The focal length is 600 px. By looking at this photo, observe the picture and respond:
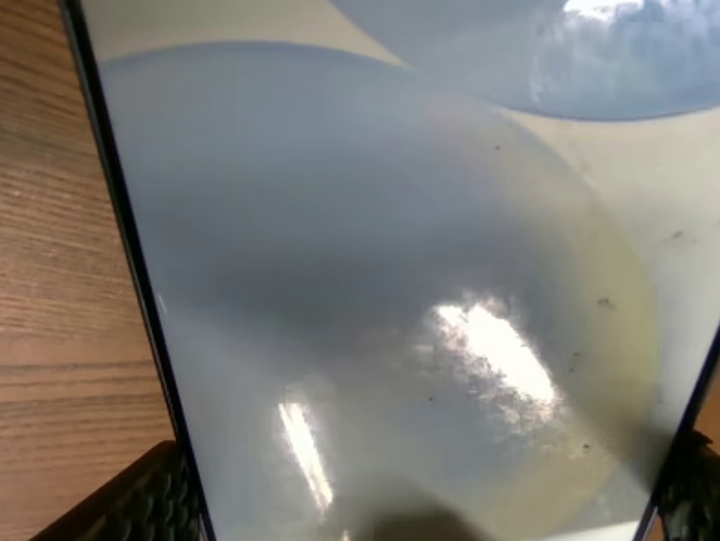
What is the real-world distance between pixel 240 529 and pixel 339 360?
0.04 metres

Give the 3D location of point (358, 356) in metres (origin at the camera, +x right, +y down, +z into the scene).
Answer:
(0.000, 0.011, 0.074)

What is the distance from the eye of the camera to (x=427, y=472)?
3.36 inches

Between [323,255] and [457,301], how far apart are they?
17 millimetres

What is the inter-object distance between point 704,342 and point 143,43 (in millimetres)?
71

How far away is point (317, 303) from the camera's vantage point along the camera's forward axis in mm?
70

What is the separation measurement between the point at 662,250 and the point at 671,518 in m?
0.05

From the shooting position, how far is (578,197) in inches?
2.42

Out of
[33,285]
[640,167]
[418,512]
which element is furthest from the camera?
[33,285]

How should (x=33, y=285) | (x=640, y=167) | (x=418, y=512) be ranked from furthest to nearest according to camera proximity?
1. (x=33, y=285)
2. (x=418, y=512)
3. (x=640, y=167)

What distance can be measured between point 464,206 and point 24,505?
343 mm

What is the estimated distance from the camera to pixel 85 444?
31.6 cm

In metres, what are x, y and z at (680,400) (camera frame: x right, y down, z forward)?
(0.043, 0.018, 0.077)

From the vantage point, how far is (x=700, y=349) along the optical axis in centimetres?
7.2

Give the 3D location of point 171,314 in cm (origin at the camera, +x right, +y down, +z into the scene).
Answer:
(-2.2, 0.5, 7.2)

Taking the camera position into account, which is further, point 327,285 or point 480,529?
point 480,529

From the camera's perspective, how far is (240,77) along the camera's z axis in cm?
5.6

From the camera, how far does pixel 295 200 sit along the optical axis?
6.3cm

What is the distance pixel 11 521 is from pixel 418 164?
1.161ft

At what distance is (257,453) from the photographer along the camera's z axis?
0.08 metres

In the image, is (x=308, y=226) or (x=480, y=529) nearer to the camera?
(x=308, y=226)

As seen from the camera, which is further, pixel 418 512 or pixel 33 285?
pixel 33 285

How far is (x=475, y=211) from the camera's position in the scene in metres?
0.06
